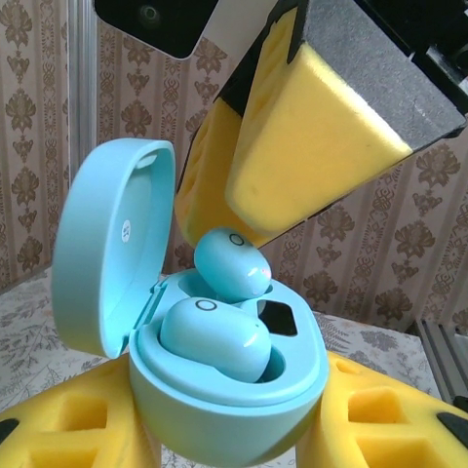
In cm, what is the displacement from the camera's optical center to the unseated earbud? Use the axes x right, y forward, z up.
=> [0.3, 9.0, -0.7]
